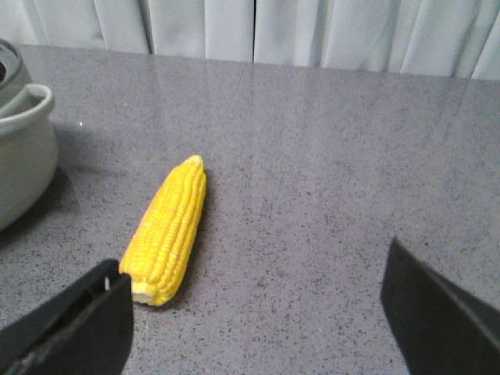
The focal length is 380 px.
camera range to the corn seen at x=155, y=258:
299 millimeters
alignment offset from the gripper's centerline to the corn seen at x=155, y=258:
Left: 76 millimeters, down: 92 millimeters
